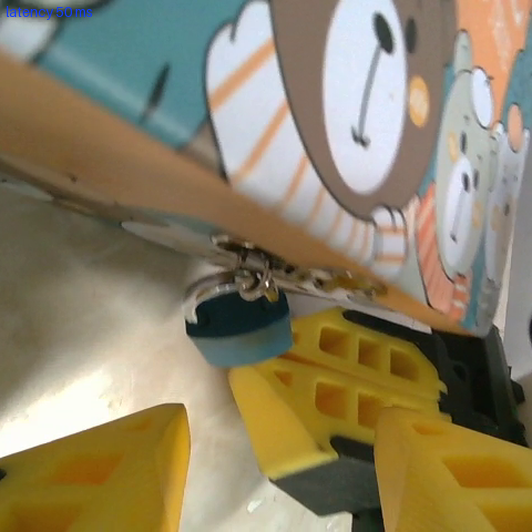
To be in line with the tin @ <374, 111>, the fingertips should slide 0.013 metres to the right.
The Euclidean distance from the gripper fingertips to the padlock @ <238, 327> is 0.025 metres.
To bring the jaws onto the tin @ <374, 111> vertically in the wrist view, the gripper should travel 0.065 metres up.
